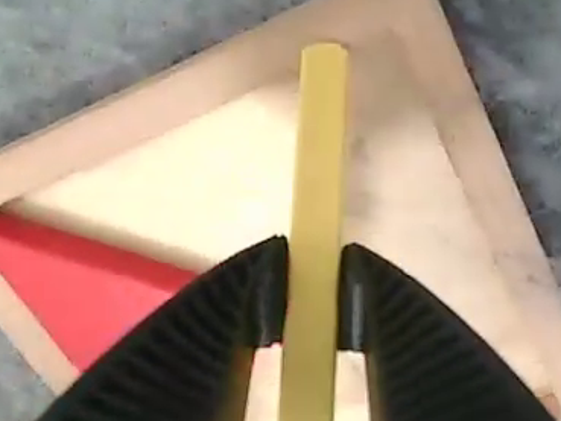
Question: Tell me how far into the scene point (184, 265) sits, measured from the camera.
Answer: 16.7 cm

Question: Next, the distance between point (184, 265) and point (291, 263).
Answer: 5.2 cm

Question: What distance separates point (291, 263) from the camera?
Answer: 12.2 cm

